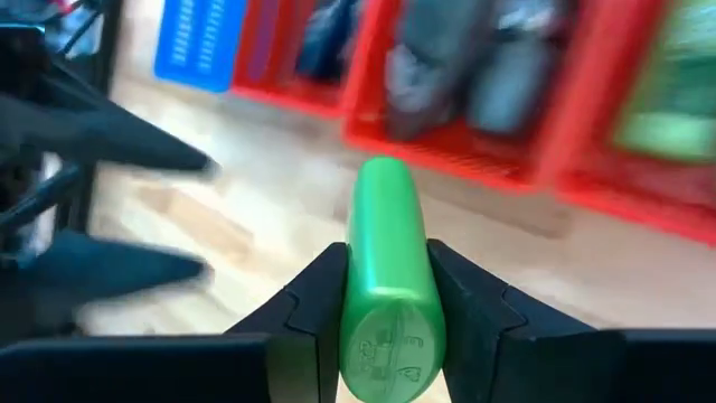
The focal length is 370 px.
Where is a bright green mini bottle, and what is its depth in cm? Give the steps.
Position in the image: (394, 319)
Edge pixels: (348, 280), (433, 280)
Size in pixels = 433 - 348 = 85 px
Actual size: about 1.9 cm
Depth = focal length * actual size / size in pixels = 370 * 1.9 / 85 = 8.3 cm
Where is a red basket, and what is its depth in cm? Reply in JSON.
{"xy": [512, 169], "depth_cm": 19.2}
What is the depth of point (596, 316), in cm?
20.0
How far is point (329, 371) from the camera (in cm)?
7.3
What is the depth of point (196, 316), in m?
0.393
